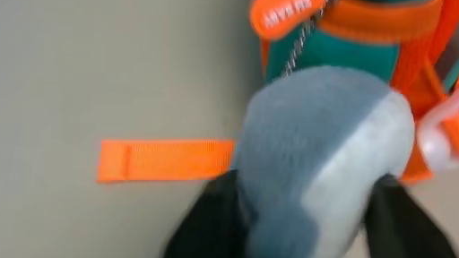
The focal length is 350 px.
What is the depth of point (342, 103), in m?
0.112
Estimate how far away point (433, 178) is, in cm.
21.2
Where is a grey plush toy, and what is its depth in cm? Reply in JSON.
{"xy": [328, 130], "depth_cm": 10.5}
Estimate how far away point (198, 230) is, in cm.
9.3
